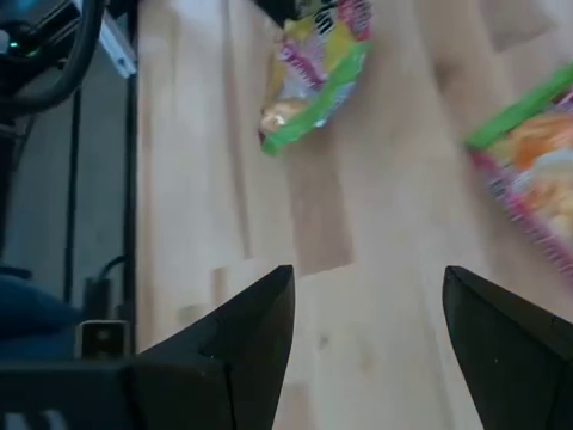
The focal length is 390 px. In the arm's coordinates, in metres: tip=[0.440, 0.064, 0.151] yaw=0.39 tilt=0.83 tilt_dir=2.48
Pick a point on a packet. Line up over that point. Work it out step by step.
Packet: pixel (324, 43)
Spot straight below the gripper: (472, 319)
Gap right in the picture ≈ -0.059 m
Gap up in the picture ≈ 0.168 m
Picture right, in the arm's axes = (cos(yaw), sin(yaw)) = (cos(0.39), sin(0.39)) = (0.925, 0.380)
Picture up, in the arm's axes = (-sin(yaw), cos(yaw)) = (-0.380, 0.925)
Move = gap right · picture right + gap up · picture up = -0.059 · (0.925, 0.380) + 0.168 · (-0.380, 0.925) = (-0.118, 0.133) m
Goal = tip + move = (0.440, 0.064) + (-0.118, 0.133) = (0.322, 0.197) m
Distance to move = √((-0.118)² + 0.133²) = 0.178 m
Lined up already (within 0.02 m)? 0.178 ≥ 0.02, so no
